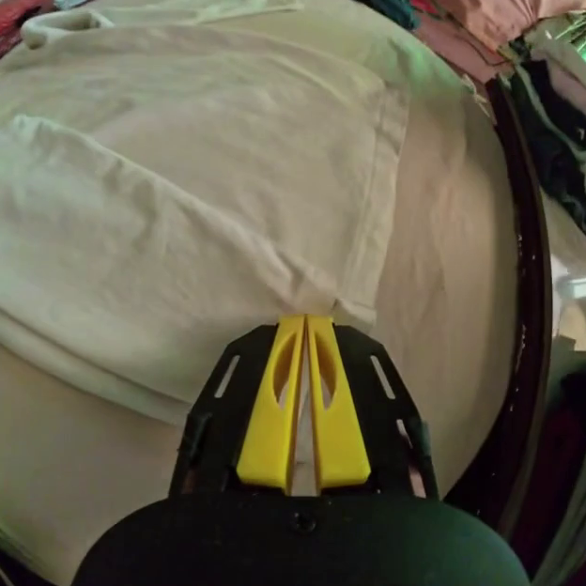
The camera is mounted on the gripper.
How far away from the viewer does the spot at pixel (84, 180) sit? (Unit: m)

0.165 metres

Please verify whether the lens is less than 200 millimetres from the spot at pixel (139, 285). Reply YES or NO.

YES

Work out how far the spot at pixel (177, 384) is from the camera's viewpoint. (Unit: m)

0.156 metres

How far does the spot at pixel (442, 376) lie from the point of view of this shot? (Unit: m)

0.199 metres

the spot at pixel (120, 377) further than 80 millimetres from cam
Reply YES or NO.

YES

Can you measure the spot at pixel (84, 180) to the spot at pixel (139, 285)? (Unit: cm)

10.8 centimetres

